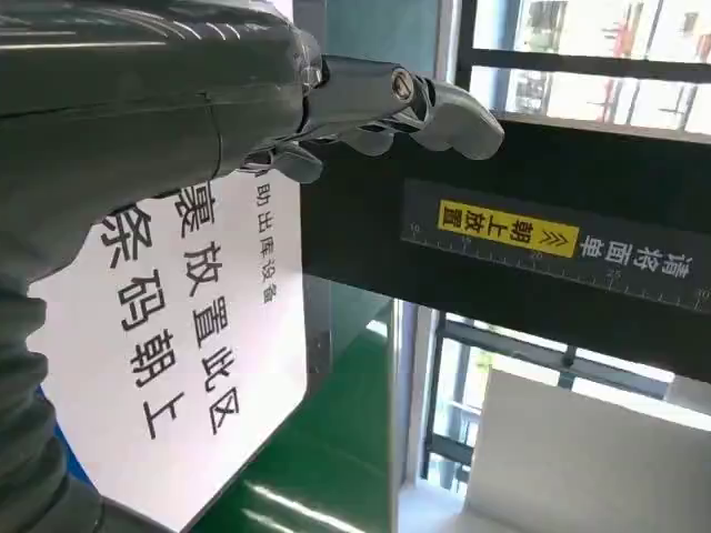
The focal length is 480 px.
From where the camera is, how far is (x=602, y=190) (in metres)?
0.271

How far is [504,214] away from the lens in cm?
30.2

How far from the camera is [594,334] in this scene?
30.5 cm

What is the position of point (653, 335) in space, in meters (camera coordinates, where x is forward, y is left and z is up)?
(0.287, -0.188, -0.044)

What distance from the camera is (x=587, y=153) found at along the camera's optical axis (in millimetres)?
268

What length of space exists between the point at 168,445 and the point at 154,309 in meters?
0.098

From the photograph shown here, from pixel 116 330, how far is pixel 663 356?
32.1 cm

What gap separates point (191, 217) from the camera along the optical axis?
27.6cm

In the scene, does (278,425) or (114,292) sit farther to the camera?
(278,425)

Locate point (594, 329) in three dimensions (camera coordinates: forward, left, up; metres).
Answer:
(0.304, -0.157, -0.041)

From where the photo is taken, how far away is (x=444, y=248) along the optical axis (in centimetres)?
32.9

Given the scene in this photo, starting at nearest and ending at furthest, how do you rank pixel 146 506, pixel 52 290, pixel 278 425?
pixel 52 290, pixel 146 506, pixel 278 425

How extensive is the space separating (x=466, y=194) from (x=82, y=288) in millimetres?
222

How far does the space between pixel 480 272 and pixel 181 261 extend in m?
0.191

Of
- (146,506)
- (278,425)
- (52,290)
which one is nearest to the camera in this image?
(52,290)

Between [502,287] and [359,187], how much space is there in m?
0.123

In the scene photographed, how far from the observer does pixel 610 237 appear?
0.912ft

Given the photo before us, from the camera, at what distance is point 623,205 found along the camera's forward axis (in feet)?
0.882

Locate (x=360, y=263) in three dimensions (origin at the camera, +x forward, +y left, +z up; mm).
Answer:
(366, -4, 2)

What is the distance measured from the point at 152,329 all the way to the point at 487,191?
0.710 ft

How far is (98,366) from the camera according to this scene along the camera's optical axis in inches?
9.64

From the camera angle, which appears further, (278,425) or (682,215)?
(278,425)

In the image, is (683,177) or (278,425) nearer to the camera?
(683,177)
